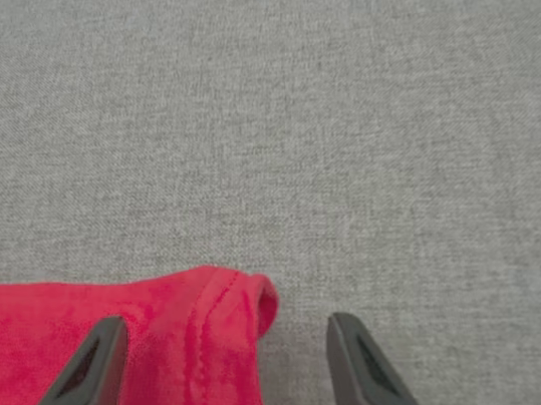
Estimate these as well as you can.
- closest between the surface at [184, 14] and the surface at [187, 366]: the surface at [187, 366]
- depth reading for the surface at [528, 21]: 167 mm
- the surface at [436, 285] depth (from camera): 120 mm
